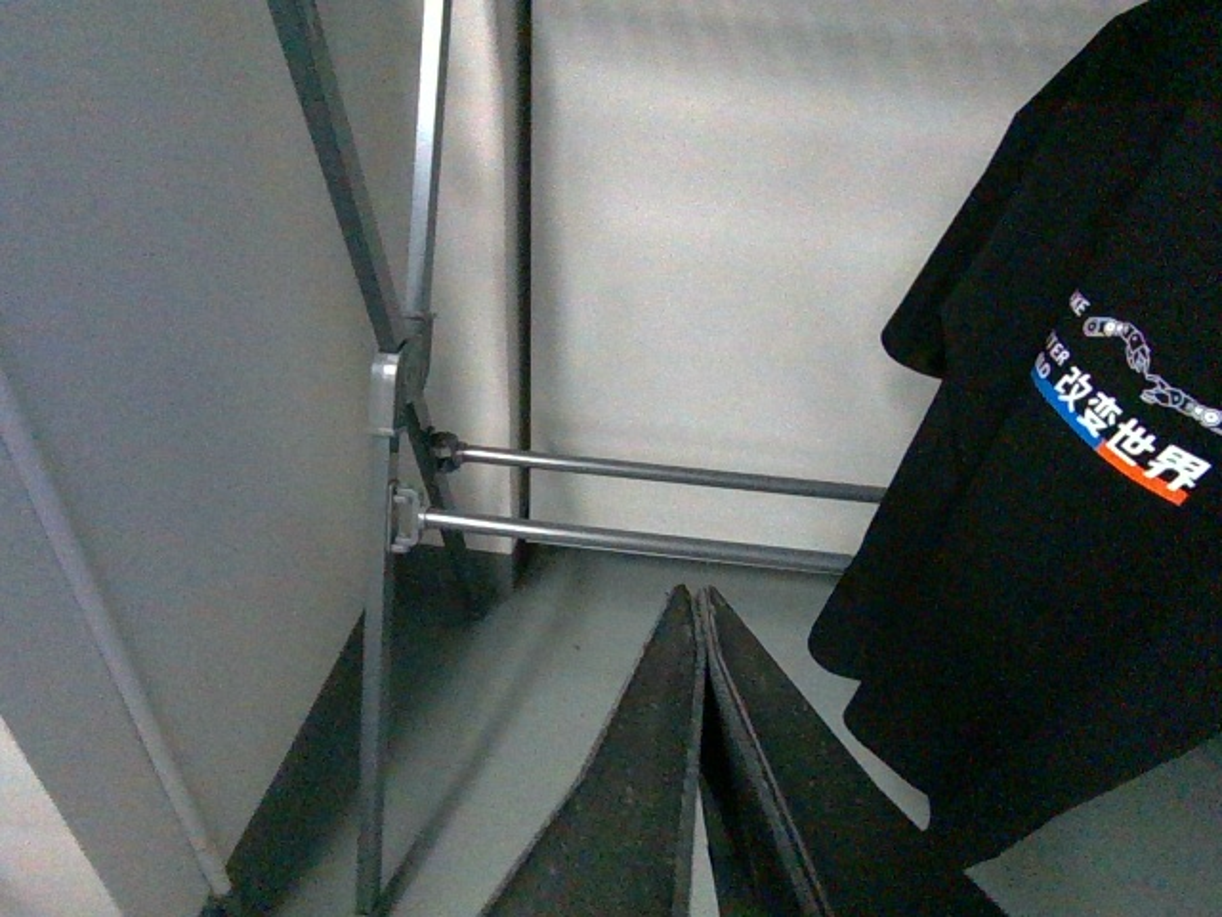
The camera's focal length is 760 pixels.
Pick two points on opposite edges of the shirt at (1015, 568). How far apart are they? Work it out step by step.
Actual size ~ 61.6 cm
Edges: (1015, 117), (1015, 839)
Size in the image = 839 - 117 = 722 px
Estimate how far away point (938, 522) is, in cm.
73.0
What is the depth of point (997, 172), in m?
0.688
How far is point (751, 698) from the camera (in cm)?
7.8
